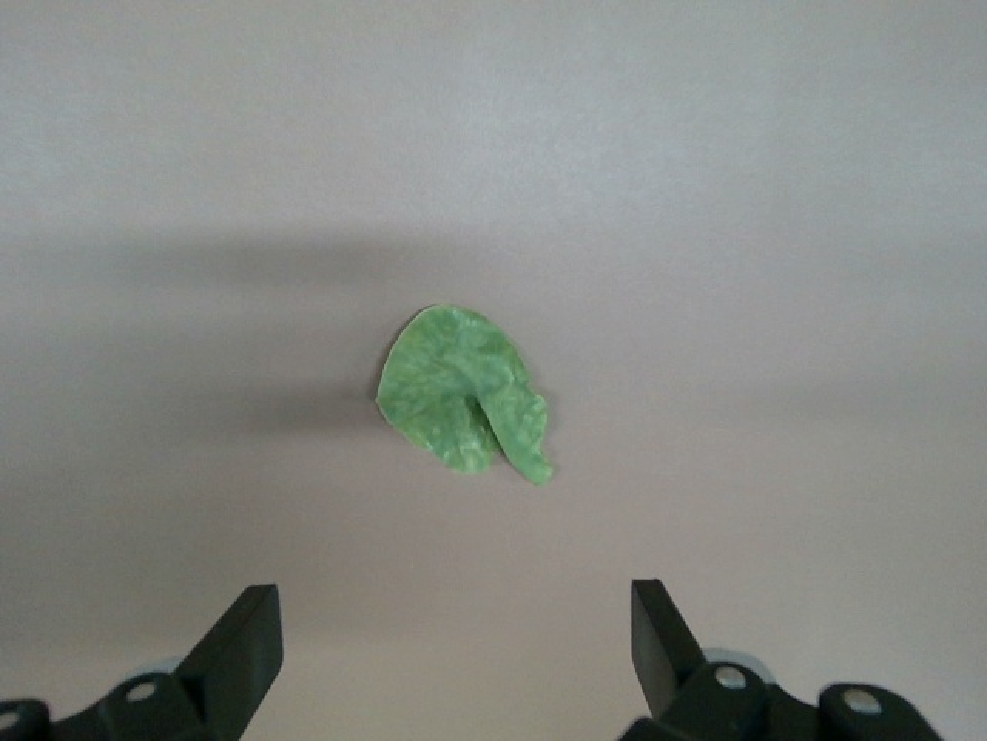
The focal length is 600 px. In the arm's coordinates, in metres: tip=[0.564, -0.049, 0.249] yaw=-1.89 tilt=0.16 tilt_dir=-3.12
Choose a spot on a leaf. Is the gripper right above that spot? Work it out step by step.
Leaf: pixel (454, 392)
Spot straight below the gripper: (457, 368)
Error right in the image: about -0.003 m
Error up in the image: about -0.017 m
Image right, in the arm's axes = (cos(yaw), sin(yaw)) = (cos(-1.89), sin(-1.89)) = (-0.314, -0.949)
Image up, in the arm's axes = (-sin(yaw), cos(yaw)) = (0.949, -0.314)
Move = error right * image right + error up * image up = -0.003 * (-0.314, -0.949) + (-0.017) * (0.949, -0.314) = (-0.015, 0.008) m
Goal = tip + move = (0.564, -0.049) + (-0.015, 0.008) = (0.549, -0.041) m
Distance to move = sqrt((-0.015)^2 + 0.008^2) = 0.017 m
Lined up (within 0.02 m)? 0.017 < 0.02, so yes
